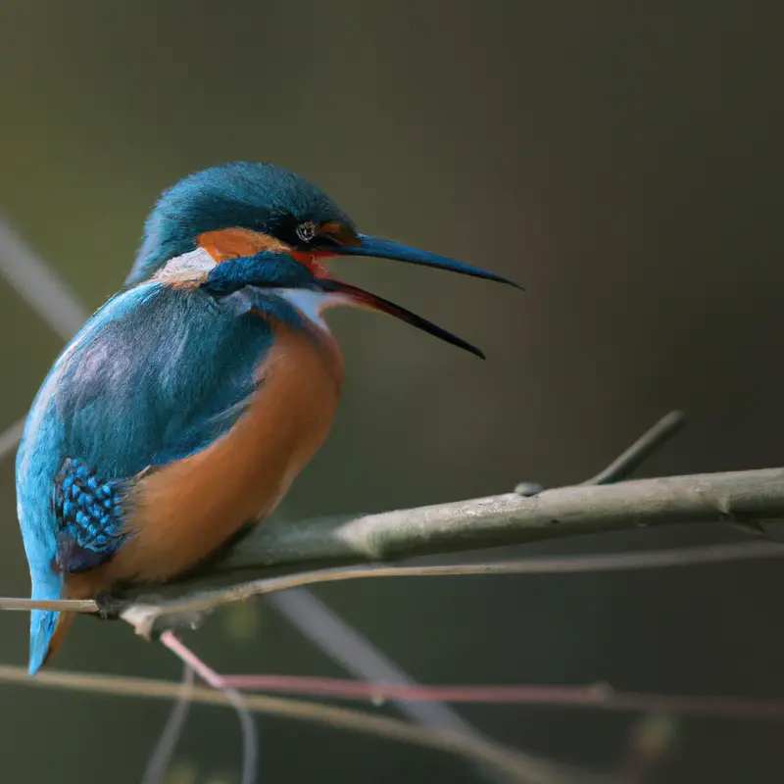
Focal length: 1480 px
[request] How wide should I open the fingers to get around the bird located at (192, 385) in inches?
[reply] ~2.1 inches
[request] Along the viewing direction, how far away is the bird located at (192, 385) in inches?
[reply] ~11.9 inches
